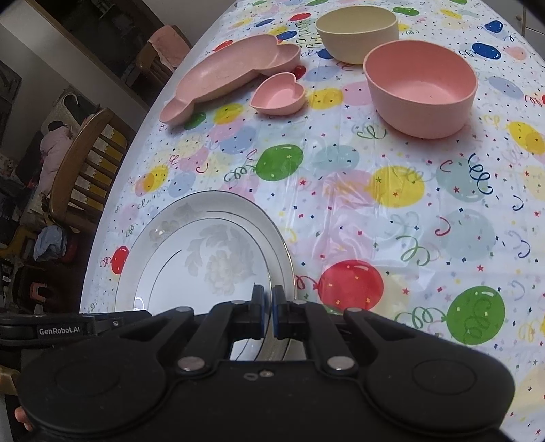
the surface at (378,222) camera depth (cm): 19
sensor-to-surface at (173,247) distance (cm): 25
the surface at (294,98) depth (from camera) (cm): 28
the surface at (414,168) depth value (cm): 19
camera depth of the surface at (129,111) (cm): 181
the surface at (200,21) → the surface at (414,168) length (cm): 129
